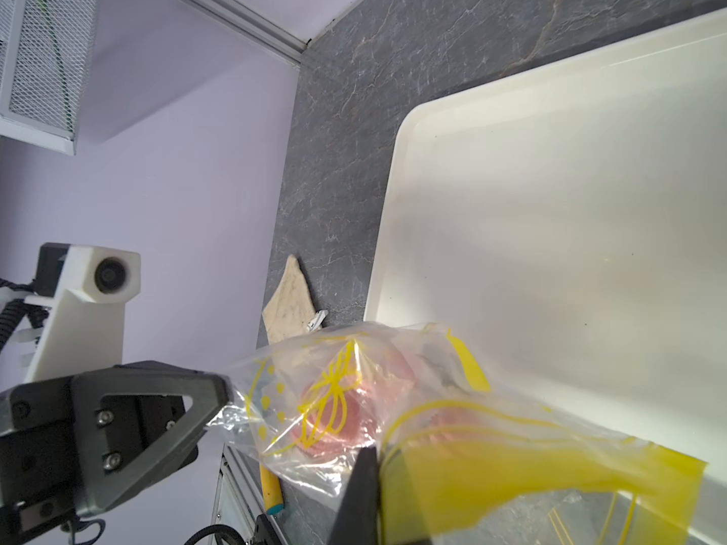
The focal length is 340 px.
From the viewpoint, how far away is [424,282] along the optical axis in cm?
31.5

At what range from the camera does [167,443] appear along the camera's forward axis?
165 mm

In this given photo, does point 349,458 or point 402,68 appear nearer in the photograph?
point 349,458

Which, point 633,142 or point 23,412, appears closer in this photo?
point 23,412

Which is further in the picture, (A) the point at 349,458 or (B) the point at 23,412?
(B) the point at 23,412

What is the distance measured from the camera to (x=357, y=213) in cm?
42.6

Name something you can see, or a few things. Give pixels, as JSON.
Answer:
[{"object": "yellow zip strip", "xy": [491, 484]}]

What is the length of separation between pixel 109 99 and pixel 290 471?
0.631 m

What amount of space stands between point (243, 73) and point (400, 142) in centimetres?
44.7

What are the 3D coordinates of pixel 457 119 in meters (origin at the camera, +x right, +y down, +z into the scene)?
(0.084, -0.127, 0.302)

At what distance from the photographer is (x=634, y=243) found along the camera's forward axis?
189 mm

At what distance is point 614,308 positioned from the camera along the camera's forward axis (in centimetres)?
19.3

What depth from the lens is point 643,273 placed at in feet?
0.603

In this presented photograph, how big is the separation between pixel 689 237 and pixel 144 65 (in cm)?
71.3

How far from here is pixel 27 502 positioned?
15.3 cm

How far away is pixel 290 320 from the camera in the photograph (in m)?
0.519

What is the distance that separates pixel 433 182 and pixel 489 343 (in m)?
0.148

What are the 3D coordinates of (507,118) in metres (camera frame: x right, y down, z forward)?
(0.113, -0.113, 0.265)
